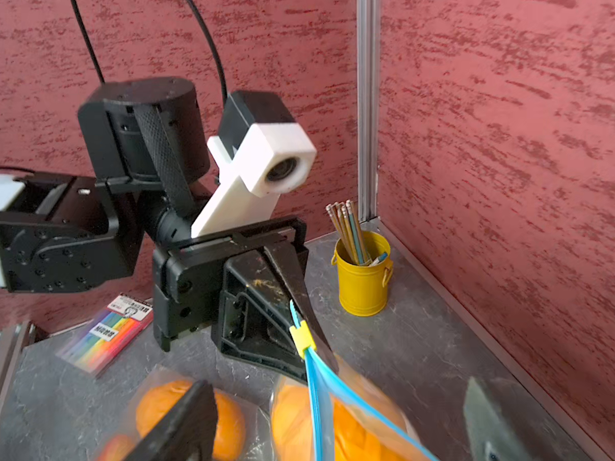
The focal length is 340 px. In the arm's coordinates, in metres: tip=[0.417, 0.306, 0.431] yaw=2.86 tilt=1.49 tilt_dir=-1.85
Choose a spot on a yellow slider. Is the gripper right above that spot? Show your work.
Yellow slider: at (302, 335)
Where the gripper would land: below the image
Gap right in the image ≈ -0.022 m
Gap up in the image ≈ 0.064 m
Image right, in the arm's axes = (cos(yaw), sin(yaw)) = (cos(2.86), sin(2.86)) = (-0.961, 0.278)
Image up, in the arm's axes = (-sin(yaw), cos(yaw)) = (-0.278, -0.961)
Move = gap right × image right + gap up × image up = -0.022 × (-0.961, 0.278) + 0.064 × (-0.278, -0.961) = (0.003, -0.068) m
Goal = tip + move = (0.417, 0.306) + (0.003, -0.068) = (0.420, 0.238) m
Length of the move = √(0.003² + (-0.068)²) = 0.068 m
Lined up (within 0.02 m)? 0.068 ≥ 0.02, so no
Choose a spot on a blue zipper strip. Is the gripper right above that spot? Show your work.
Blue zipper strip: at (317, 414)
Where the gripper would land: below the image
Gap right in the image ≈ -0.013 m
Gap up in the image ≈ 0.033 m
Image right, in the arm's axes = (cos(yaw), sin(yaw)) = (cos(2.86), sin(2.86)) = (-0.961, 0.278)
Image up, in the arm's axes = (-sin(yaw), cos(yaw)) = (-0.278, -0.961)
Move = gap right × image right + gap up × image up = -0.013 × (-0.961, 0.278) + 0.033 × (-0.278, -0.961) = (0.003, -0.035) m
Goal = tip + move = (0.417, 0.306) + (0.003, -0.035) = (0.420, 0.271) m
Length of the move = √(0.003² + (-0.035)²) = 0.035 m
Lined up (within 0.02 m)? 0.035 ≥ 0.02, so no
